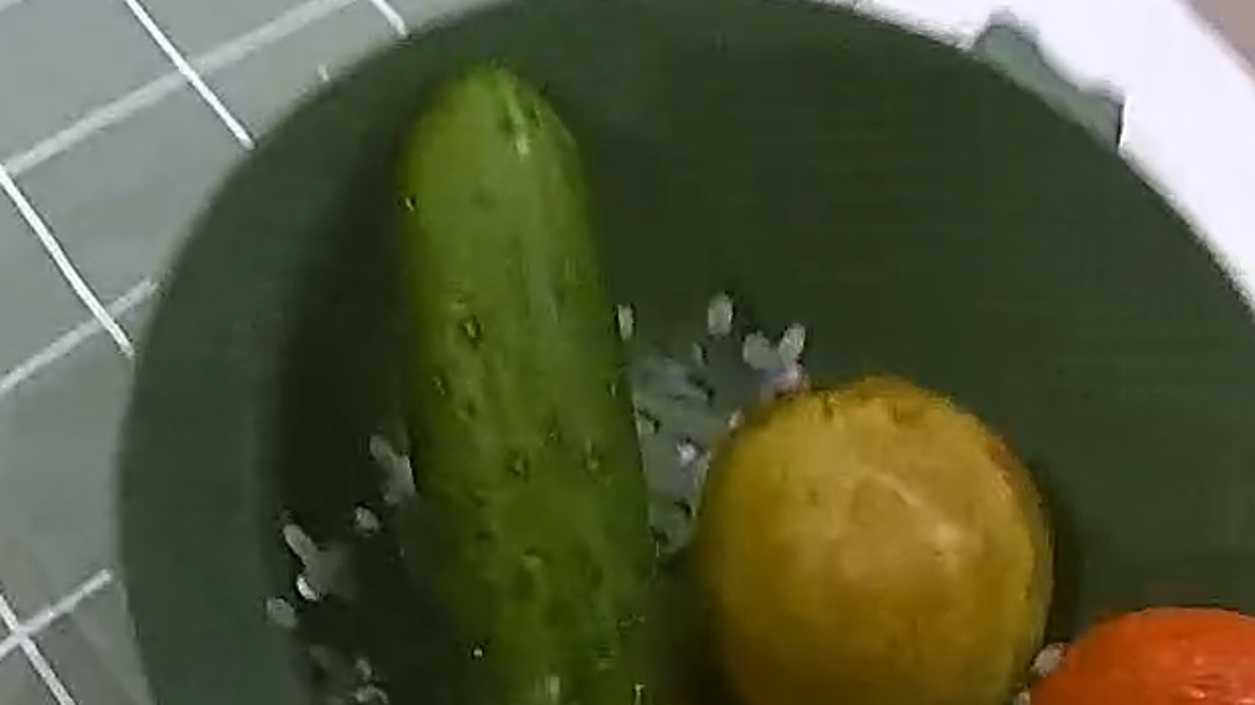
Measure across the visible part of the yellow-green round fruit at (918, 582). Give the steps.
Physical size: about 6.4 cm
Endpoints: (697, 509), (1049, 626)
Size in the image = sqrt((1049 - 697)^2 + (626 - 509)^2) = 371 px
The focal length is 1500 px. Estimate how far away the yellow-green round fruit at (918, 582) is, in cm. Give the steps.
Depth = focal length * physical size / size in the image = 1500 * 6.4 / 371 = 25.9 cm
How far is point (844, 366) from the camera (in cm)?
31.1
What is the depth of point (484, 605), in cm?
22.5
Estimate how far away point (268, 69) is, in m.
0.315
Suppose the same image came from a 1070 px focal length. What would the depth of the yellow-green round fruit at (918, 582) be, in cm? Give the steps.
Depth = focal length * physical size / size in the image = 1070 * 6.4 / 371 = 18.5 cm
